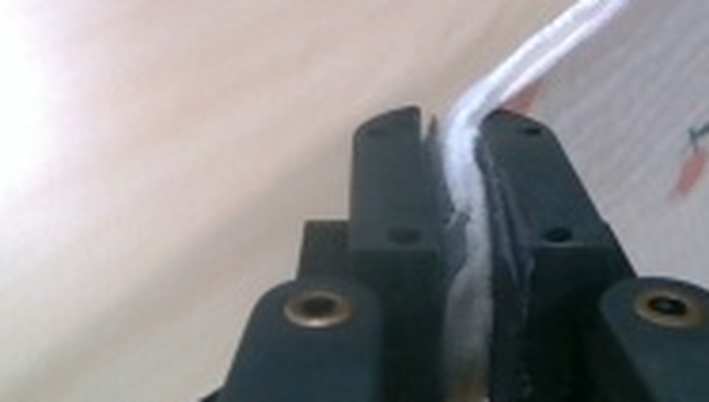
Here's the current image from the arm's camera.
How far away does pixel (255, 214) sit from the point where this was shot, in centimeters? 35.9 centimeters from the camera.
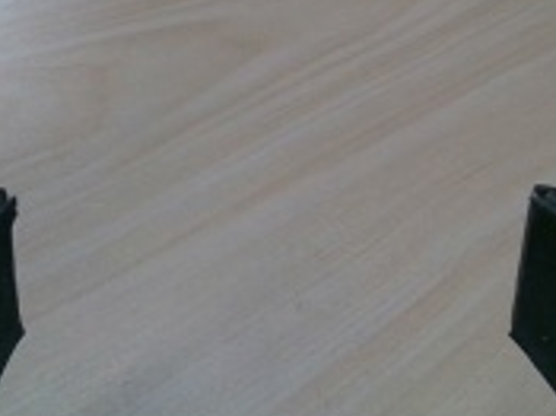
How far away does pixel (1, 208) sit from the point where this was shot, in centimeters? 8.9 centimeters from the camera.
